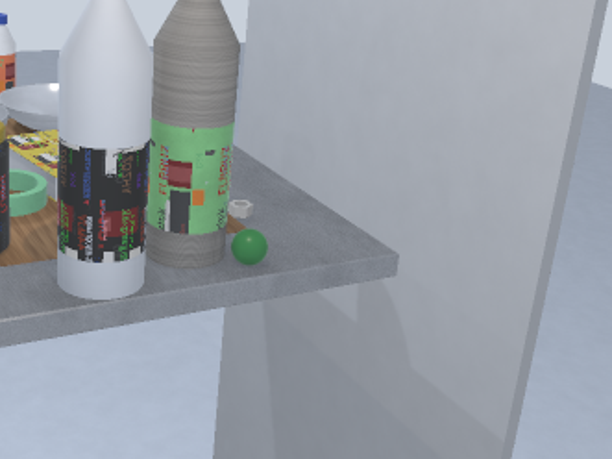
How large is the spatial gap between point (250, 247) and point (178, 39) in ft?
0.757

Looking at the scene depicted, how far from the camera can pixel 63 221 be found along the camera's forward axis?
920 mm

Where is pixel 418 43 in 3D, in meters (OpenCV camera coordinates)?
(0.159, -0.264, 1.385)

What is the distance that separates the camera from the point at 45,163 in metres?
1.179

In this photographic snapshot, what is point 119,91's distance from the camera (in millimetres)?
862

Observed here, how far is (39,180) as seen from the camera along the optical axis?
1148mm

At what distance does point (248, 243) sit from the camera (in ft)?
3.357

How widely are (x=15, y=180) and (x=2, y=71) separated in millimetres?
361

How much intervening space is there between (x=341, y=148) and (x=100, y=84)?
2.520 ft

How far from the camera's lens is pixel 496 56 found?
49.58 inches

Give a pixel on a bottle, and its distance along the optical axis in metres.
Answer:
[193, 126], 0.961 metres

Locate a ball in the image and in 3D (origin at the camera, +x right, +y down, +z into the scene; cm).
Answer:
(248, 247), at (-6.1, 1.8, 102.3)

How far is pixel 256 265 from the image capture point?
104.9cm

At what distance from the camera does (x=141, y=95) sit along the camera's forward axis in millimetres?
880

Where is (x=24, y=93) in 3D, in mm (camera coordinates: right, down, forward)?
(-431, -209, 1458)
